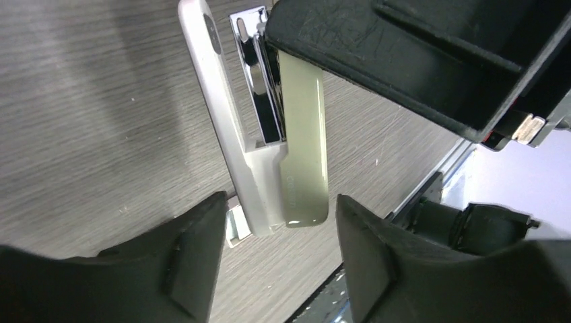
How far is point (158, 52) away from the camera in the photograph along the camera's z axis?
16.1cm

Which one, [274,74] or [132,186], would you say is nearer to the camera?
[274,74]

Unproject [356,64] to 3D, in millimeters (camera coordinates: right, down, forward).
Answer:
(23, -32, 95)

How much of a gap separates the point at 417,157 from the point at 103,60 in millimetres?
423

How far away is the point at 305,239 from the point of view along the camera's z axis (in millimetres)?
292

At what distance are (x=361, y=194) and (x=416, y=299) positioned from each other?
0.298m

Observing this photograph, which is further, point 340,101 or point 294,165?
point 340,101

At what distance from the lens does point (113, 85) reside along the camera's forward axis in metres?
0.149

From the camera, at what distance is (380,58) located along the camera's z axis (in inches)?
3.74

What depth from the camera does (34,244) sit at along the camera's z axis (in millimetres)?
141

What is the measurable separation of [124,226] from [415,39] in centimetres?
17.3

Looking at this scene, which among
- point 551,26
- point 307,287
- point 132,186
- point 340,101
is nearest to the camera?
point 551,26

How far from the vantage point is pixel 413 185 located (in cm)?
45.7

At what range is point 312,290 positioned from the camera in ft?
1.053

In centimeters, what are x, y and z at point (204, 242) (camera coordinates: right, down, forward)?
(-3.0, 2.9, 10.6)

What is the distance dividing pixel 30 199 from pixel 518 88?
0.199m

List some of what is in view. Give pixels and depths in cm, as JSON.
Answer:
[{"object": "stapler", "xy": [266, 134], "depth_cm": 11.9}]

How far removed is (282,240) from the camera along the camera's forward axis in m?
0.268
